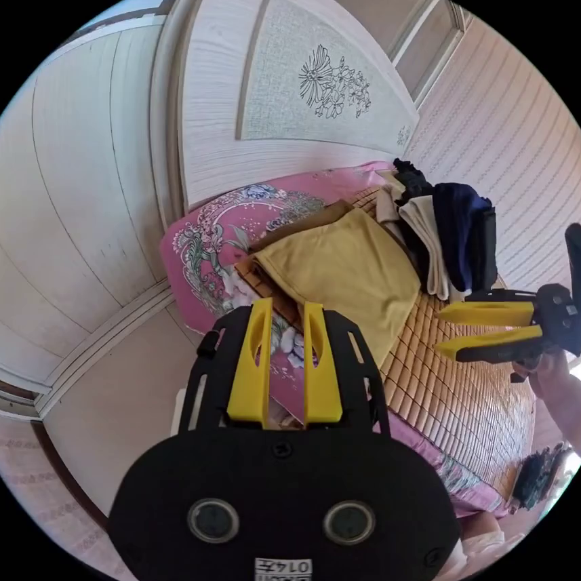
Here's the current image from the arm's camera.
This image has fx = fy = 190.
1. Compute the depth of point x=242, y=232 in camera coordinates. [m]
About 0.503m from the camera.
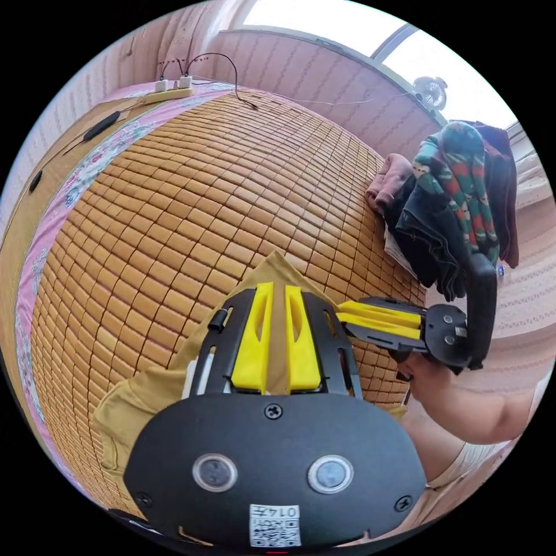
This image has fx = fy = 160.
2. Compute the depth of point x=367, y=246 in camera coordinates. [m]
About 0.359m from the camera.
